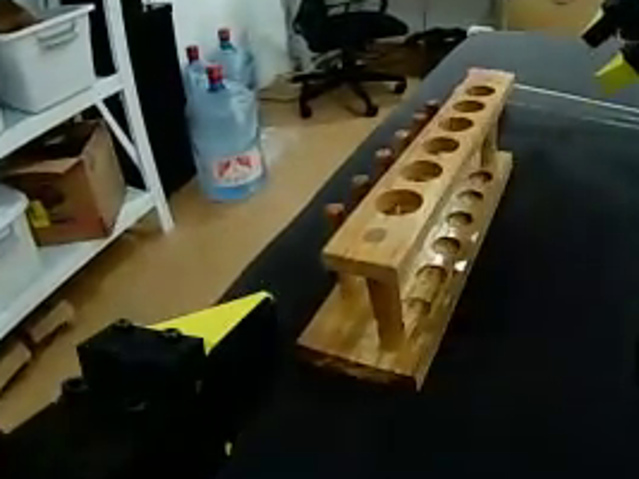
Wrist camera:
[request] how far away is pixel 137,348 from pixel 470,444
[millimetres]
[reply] ~182 millimetres
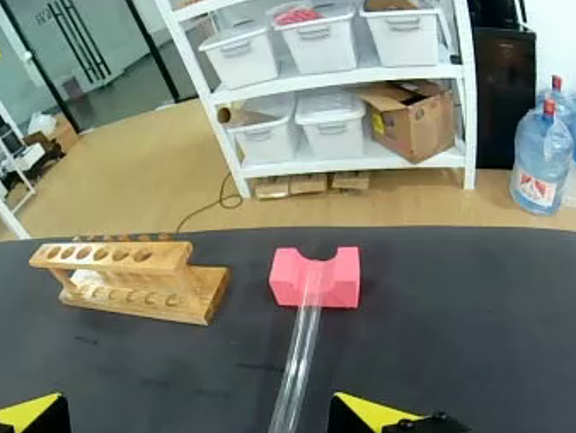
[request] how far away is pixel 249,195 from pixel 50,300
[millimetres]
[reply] ~1476 millimetres
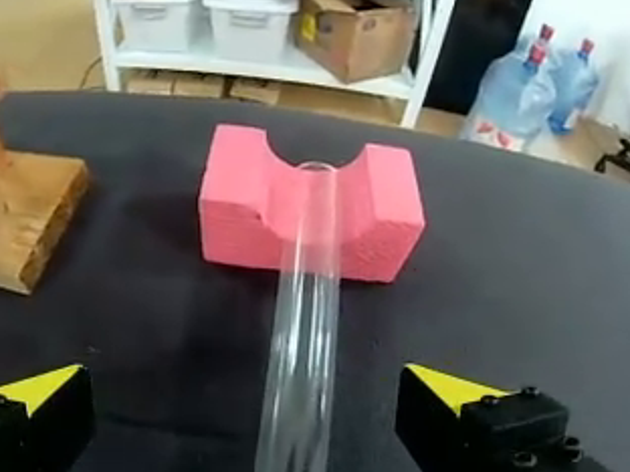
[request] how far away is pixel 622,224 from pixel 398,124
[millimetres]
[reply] ~1376 millimetres
